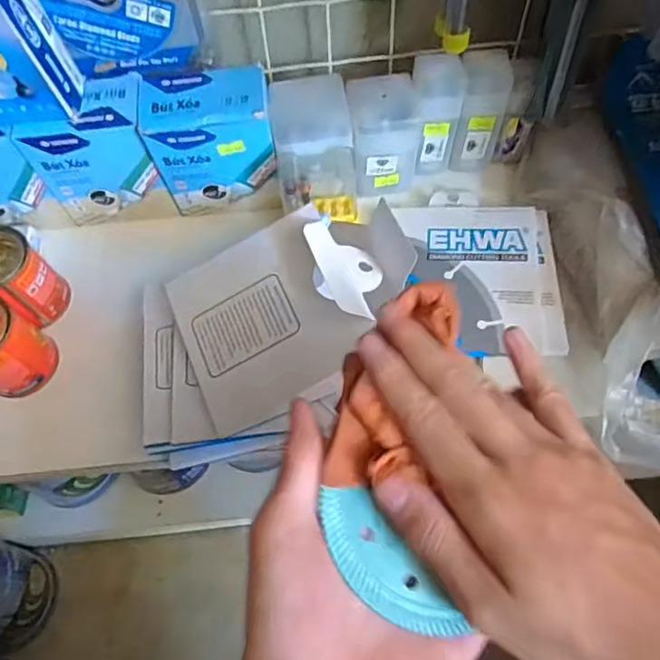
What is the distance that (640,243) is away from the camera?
412mm

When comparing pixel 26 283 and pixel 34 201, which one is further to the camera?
pixel 34 201

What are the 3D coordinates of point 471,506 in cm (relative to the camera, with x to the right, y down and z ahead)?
(5.6, 7.0, 22.2)

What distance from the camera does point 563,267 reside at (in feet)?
1.454

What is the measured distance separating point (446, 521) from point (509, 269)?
0.864 ft

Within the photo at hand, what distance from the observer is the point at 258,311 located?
0.394 metres

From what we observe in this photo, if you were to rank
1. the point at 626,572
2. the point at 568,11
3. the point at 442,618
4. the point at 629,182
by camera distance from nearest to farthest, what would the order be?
the point at 626,572 < the point at 442,618 < the point at 568,11 < the point at 629,182

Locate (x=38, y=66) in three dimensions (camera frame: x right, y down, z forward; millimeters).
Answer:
(-189, -171, 362)

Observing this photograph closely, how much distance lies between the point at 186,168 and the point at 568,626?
1.281 feet

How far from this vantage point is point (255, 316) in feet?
1.289

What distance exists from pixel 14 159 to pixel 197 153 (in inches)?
5.50

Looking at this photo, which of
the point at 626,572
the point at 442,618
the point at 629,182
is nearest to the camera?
the point at 626,572

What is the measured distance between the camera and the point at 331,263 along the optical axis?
14.80 inches

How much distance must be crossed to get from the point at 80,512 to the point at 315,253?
51.9 centimetres

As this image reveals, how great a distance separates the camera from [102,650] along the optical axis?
681 millimetres

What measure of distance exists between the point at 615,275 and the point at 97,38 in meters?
0.422

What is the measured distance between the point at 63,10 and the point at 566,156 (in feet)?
1.295

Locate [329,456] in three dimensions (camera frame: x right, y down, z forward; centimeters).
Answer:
(0.0, 5.6, 24.5)

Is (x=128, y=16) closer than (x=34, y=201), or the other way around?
(x=128, y=16)

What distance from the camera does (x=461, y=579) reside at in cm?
21.9

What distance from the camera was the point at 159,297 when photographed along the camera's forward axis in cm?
43.4

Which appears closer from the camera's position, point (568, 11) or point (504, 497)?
point (504, 497)

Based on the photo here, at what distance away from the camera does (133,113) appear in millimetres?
409
